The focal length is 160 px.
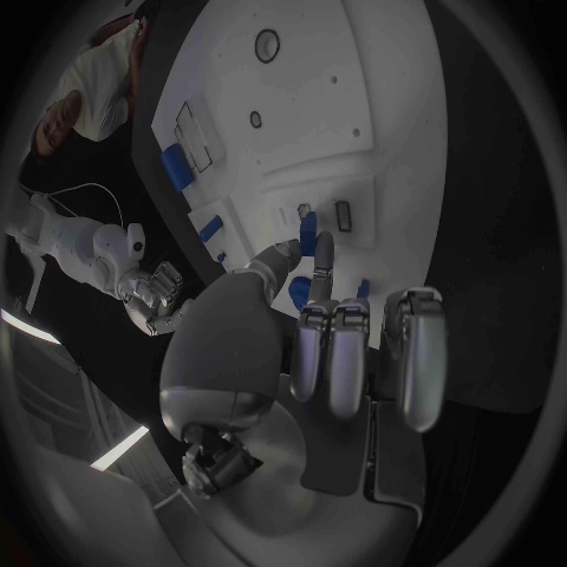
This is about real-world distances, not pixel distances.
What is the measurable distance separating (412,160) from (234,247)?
0.763 feet

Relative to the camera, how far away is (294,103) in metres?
0.084

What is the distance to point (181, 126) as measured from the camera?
0.131m

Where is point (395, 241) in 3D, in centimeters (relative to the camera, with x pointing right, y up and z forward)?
(9.0, 2.8, 11.4)

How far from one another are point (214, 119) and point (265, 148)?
3.03 inches

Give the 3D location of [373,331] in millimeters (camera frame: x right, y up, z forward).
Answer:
(117, -50, 194)

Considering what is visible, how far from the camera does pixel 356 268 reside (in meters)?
0.154

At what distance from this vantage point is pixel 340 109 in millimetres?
74

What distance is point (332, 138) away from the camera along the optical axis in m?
0.089

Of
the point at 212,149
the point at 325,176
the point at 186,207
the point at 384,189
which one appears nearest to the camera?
the point at 384,189

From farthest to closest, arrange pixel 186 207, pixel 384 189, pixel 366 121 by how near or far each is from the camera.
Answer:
pixel 186 207
pixel 384 189
pixel 366 121

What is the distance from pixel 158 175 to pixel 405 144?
45.8cm

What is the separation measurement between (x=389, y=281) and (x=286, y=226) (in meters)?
0.112

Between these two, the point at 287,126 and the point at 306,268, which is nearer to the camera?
the point at 287,126

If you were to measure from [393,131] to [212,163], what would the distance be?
168 mm

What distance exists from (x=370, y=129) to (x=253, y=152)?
100 millimetres

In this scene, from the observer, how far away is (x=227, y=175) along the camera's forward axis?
172 millimetres

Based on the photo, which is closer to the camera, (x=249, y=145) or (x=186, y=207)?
(x=249, y=145)

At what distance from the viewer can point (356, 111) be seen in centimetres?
7.0

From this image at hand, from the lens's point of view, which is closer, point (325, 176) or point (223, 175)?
point (325, 176)

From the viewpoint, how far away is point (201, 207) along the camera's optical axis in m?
0.234

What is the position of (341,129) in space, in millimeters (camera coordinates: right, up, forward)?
(36, 79, 82)

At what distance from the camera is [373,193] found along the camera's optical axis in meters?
0.096
